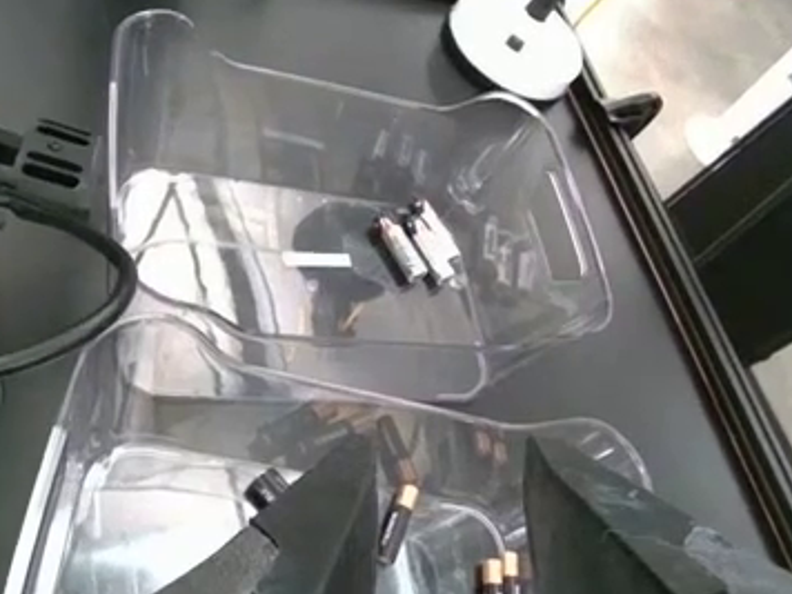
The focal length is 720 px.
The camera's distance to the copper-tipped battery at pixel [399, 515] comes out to 36.4 cm.
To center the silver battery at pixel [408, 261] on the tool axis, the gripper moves 0.7 cm right and 5.5 cm down.
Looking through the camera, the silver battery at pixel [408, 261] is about 45.8 cm away.
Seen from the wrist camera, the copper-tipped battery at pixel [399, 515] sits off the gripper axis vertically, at 15.3 cm down.
